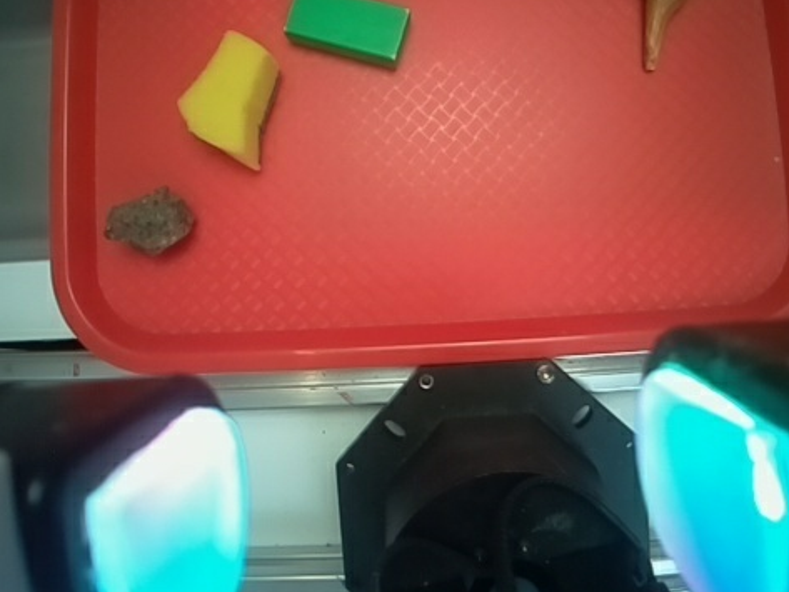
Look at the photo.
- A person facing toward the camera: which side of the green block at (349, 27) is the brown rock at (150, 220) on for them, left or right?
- Right.
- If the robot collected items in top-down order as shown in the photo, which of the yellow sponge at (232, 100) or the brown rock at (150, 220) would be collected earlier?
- The yellow sponge.
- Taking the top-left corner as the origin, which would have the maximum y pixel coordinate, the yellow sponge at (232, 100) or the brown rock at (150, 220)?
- The brown rock.
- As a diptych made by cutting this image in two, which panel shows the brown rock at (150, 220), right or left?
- Left.
